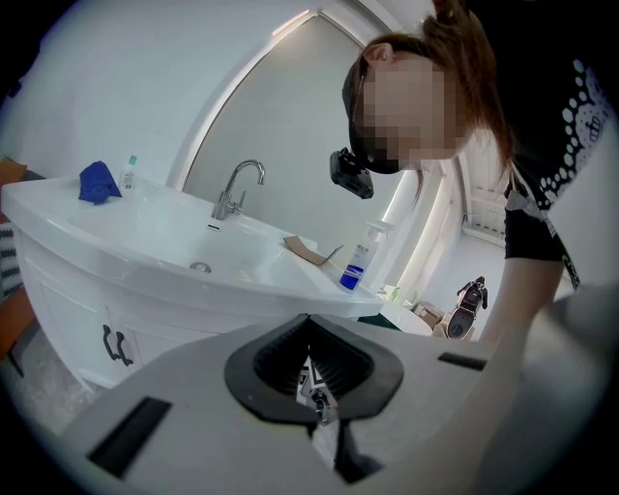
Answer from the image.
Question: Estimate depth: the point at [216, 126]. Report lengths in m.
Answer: 0.535 m

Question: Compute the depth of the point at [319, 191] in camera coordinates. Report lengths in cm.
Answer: 93.1 cm

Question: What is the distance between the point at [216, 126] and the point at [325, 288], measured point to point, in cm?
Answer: 89.0 cm

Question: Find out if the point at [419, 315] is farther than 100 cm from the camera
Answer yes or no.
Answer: yes

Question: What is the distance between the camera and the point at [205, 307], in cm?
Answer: 18.1 cm

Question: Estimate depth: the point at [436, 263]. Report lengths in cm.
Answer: 231.5 cm

